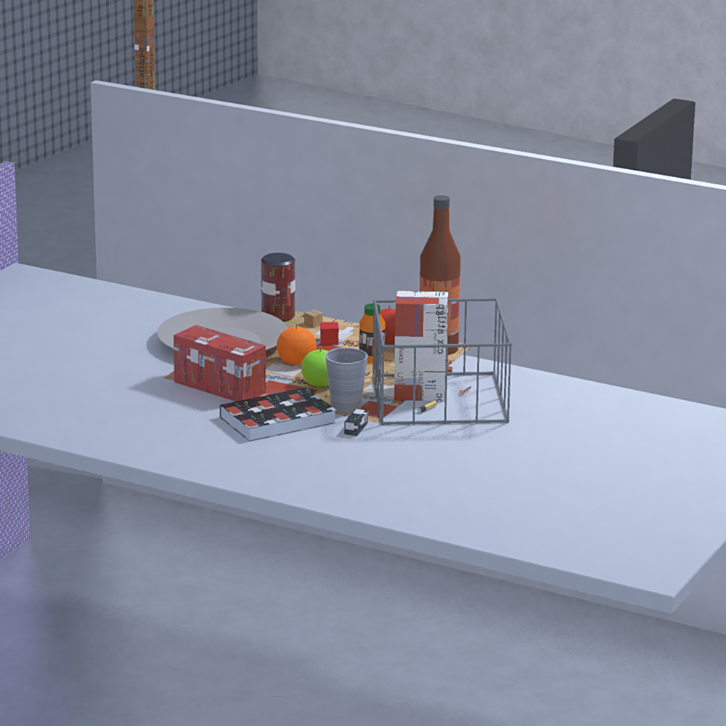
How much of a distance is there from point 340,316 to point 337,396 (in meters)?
0.79

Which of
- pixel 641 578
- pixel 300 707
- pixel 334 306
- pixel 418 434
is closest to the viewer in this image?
pixel 641 578

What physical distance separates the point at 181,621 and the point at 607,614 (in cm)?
86.2

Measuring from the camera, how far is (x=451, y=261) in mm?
4981

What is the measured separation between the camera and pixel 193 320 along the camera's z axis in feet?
16.94

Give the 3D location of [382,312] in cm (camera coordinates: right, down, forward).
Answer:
(3.8, -9.5, 507.6)

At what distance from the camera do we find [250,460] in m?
4.60

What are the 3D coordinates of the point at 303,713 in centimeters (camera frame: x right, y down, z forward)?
(-11.3, 66.2, 507.1)

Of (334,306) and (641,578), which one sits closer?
(641,578)

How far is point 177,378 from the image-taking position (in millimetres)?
4909

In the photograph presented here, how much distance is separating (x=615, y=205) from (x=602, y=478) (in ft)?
2.61

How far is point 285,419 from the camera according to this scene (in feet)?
15.43

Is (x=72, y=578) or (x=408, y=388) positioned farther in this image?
(x=72, y=578)

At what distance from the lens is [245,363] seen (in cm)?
480.3

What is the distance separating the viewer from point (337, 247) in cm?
550.2

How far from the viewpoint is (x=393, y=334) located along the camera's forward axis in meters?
5.07

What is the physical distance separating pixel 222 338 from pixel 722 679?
3.954 feet
